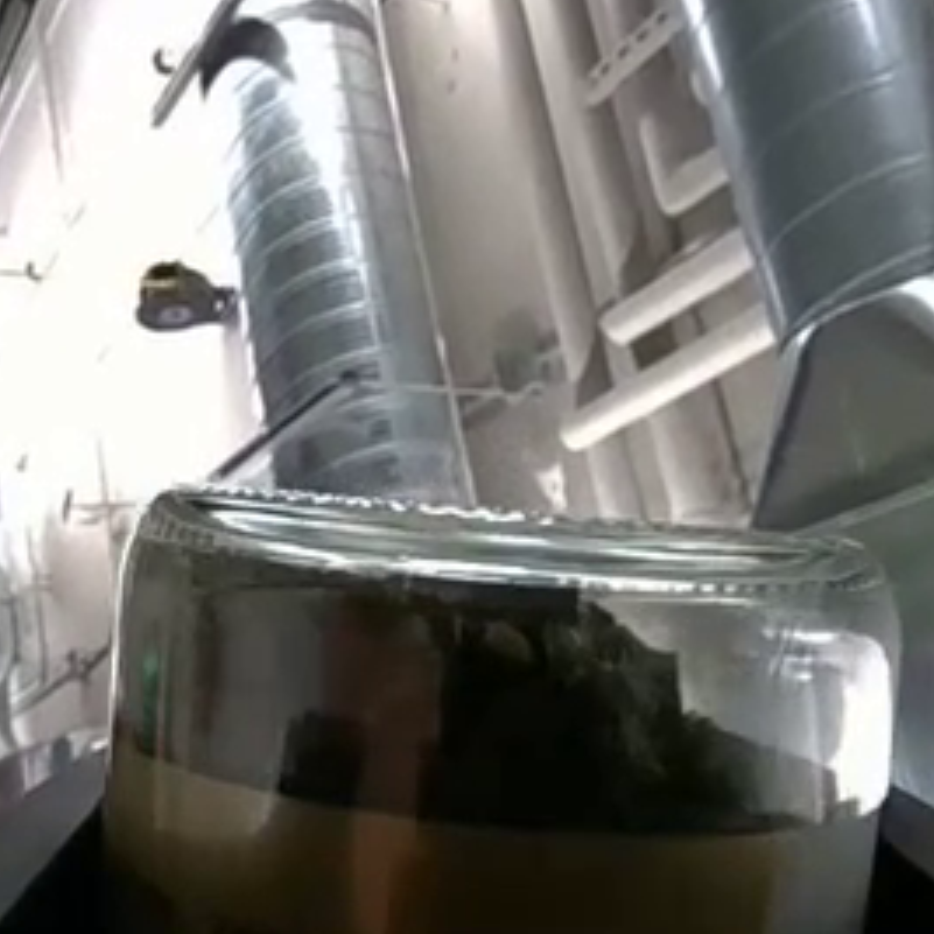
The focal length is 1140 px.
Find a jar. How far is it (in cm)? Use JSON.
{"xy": [498, 778], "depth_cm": 7.0}
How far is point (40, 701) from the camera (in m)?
4.616
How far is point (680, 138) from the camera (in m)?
2.265
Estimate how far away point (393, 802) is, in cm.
7.1
